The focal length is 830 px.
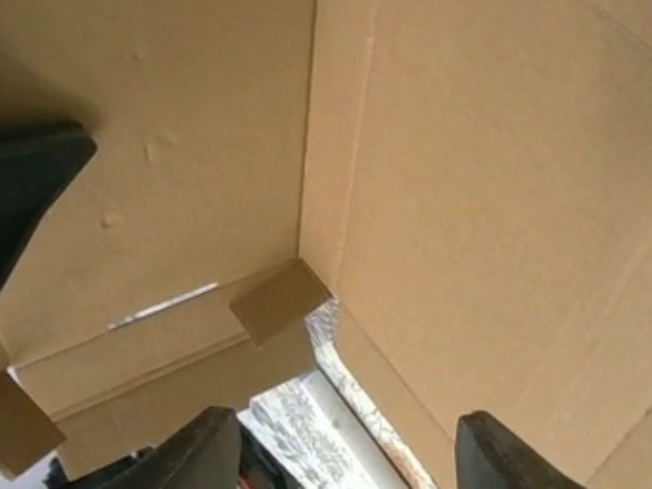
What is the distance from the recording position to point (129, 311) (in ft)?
1.048

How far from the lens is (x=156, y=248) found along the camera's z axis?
12.08 inches

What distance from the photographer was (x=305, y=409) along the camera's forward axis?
1.536 feet

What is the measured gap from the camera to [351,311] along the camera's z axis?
0.353m

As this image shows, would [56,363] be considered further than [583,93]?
Yes

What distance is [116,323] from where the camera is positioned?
31.9 cm

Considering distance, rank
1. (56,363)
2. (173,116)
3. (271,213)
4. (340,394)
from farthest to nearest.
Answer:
(340,394), (271,213), (56,363), (173,116)

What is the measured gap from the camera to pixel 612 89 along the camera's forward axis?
18.7 centimetres

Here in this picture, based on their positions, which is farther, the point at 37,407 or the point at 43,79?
the point at 37,407

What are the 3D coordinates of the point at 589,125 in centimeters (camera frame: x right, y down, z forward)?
(6.2, -2.8, 19.7)

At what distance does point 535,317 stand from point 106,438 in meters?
0.182

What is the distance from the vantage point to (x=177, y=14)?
0.251 metres

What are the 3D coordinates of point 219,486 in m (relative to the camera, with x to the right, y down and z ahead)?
(-0.016, 0.036, 0.122)

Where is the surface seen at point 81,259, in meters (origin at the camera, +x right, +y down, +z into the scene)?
(-0.084, 0.006, 0.290)

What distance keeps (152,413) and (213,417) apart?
0.717ft

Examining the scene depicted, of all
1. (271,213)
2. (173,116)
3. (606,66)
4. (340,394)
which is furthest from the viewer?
(340,394)

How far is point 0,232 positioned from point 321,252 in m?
0.142

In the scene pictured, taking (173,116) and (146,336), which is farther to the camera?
(146,336)

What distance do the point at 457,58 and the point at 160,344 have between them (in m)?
0.174

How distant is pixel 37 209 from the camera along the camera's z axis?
25.0cm

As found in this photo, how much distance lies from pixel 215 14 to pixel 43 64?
0.175ft

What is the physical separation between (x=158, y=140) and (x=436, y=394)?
0.142 metres

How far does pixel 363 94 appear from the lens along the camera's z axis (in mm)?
275
